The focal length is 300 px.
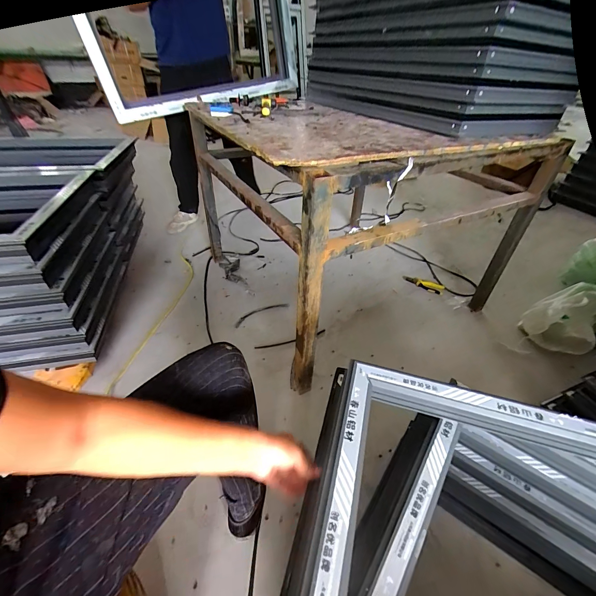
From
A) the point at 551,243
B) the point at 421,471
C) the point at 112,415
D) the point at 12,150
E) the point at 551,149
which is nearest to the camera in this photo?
the point at 112,415

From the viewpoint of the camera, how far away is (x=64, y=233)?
2.826 feet

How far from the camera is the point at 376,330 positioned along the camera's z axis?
1.299 m

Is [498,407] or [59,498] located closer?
[59,498]

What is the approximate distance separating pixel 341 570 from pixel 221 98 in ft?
5.289

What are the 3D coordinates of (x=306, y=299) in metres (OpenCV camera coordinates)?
(0.021, 0.005, 0.785)

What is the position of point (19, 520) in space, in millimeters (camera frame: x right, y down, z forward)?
(-306, 245, 334)

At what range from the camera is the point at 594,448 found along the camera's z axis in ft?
1.645

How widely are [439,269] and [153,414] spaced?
1641 mm

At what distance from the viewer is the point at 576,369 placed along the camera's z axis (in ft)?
3.738

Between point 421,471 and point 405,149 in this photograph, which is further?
point 405,149

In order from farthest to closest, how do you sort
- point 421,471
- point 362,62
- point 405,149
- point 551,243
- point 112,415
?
point 551,243 → point 362,62 → point 405,149 → point 421,471 → point 112,415

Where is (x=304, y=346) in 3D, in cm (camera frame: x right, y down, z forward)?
(1.9, 14.4, 90.3)

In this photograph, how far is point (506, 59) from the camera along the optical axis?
0.747 metres

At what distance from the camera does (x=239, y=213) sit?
201.0cm

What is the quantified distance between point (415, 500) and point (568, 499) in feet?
1.176

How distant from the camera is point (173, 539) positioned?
0.727 metres

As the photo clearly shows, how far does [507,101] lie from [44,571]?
1.316 metres

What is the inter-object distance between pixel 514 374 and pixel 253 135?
1.291m

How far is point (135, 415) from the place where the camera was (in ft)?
1.157

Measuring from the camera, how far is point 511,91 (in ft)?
2.749

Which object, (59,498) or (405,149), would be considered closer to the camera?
(59,498)

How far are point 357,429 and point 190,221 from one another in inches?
67.55
